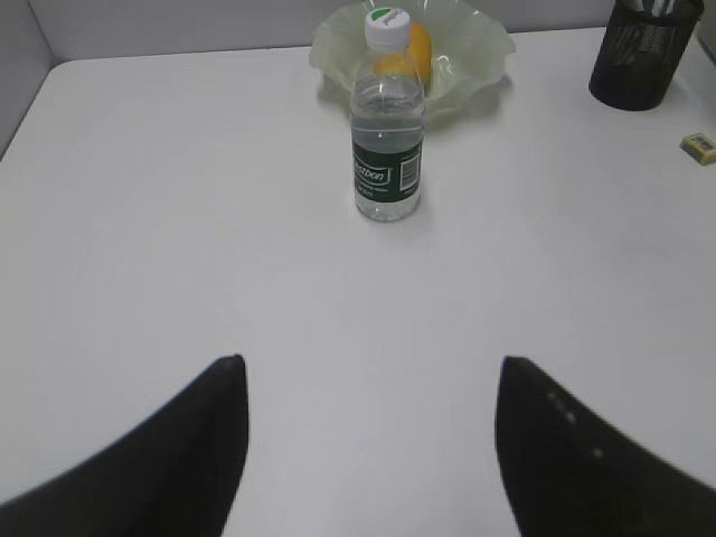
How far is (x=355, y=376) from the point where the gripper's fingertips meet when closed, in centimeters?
26.5

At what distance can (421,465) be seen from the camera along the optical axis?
0.34 meters

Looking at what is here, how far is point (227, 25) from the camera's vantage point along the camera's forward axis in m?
0.67

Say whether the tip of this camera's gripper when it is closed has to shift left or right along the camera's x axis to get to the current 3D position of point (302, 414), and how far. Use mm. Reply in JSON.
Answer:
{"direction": "left", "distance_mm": 39}

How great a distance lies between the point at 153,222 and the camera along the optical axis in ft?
1.60

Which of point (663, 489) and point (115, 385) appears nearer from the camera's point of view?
point (663, 489)

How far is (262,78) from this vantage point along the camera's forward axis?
645 millimetres

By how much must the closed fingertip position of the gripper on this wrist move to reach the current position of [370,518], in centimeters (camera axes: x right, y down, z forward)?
(0.5, 12.0, 19.8)

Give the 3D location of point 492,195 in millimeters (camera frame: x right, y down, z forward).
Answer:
(123, -48, 503)

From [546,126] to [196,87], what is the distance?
39.0 cm

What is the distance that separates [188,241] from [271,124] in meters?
0.18

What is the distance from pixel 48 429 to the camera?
35.9 cm

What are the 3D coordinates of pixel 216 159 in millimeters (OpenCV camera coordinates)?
(-141, -88, 547)

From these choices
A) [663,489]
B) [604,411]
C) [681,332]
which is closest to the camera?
[663,489]

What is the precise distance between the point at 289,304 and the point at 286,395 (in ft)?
0.25

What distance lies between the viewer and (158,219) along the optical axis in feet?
1.61

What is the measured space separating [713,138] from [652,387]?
31.5cm

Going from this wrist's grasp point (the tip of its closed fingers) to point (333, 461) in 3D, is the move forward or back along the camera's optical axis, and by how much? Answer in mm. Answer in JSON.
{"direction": "forward", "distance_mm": 220}

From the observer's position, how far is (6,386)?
0.38 m

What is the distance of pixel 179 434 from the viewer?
85 mm

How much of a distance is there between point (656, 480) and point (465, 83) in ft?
1.72

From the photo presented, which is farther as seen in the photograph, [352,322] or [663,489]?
[352,322]

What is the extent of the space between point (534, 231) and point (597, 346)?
117 millimetres

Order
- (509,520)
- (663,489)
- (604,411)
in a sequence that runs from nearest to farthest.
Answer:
(663,489)
(509,520)
(604,411)

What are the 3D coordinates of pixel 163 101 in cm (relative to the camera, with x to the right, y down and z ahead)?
(-21.6, -16.4, 61.7)

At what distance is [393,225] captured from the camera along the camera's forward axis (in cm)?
48.0

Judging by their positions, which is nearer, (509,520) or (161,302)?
(509,520)
